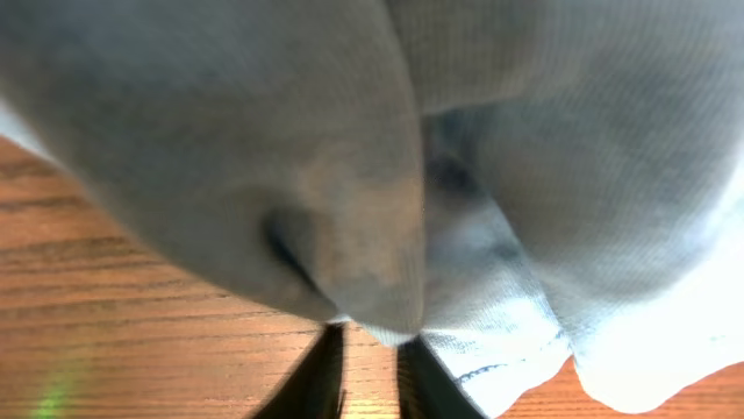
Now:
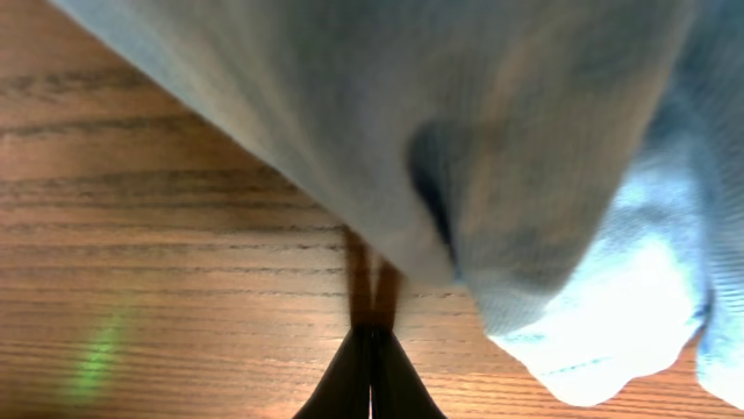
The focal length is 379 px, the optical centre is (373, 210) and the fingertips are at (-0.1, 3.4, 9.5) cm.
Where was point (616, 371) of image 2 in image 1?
[520, 376]
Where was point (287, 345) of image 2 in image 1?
[223, 384]
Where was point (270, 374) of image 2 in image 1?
[211, 414]
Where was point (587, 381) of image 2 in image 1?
[500, 383]
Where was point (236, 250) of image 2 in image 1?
[161, 302]
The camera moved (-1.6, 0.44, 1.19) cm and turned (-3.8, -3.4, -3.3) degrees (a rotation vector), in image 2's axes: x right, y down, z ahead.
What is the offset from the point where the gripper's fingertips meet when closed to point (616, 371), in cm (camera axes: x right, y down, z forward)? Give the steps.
Match in image 1: (520, 376)
Lens distortion: small
Corrected for the turn = (520, 376) rotated by (3.8, 3.4, 3.3) degrees = (533, 359)
Parallax in x = 533 - 616 = -83 px
Pixels from centre = 533 - 373 = 160 px
Depth = (focal length · move right - pixels from centre · move ahead) / parallax = (379 · (-1.6) - 160 · 1.19) / (-83) = (-606.4 - 190.4) / (-83) = -796.8 / (-83) = 9.6 cm
Right of the camera ≈ 6.3 cm
Down from the camera ≈ 4.1 cm
Offset = (right, down, depth) - fingertips = (6.3, 4.1, 9.6) - (-0.1, 3.4, 9.5) = (6.4, 0.7, 0.1) cm
Would the fingertips close on that exact spot? no
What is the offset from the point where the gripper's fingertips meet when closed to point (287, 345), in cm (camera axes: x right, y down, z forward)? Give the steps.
Match in image 1: (223, 384)
Lens distortion: small
Corrected for the turn = (223, 384) rotated by (3.8, 3.4, 3.3) degrees = (243, 343)
Parallax in x = 243 - 287 = -44 px
Pixels from centre = 243 - 373 = -130 px
Depth = (focal length · move right - pixels from centre · move ahead) / parallax = (379 · (-1.6) - (-130) · 1.19) / (-44) = (-606.4 - (-154.7)) / (-44) = -451.7 / (-44) = 10.3 cm
Right of the camera = (x - centre x) · depth / focal length = (287 - 373) · 10.3 / 379 = -2.3 cm
Down from the camera = (y - centre y) · depth / focal length = (345 - 210) · 10.3 / 379 = 3.7 cm
Offset = (right, down, depth) - fingertips = (-2.3, 3.7, 10.3) - (-0.1, 3.4, 9.5) = (-2.2, 0.3, 0.8) cm
Would the fingertips close on that exact spot? maybe
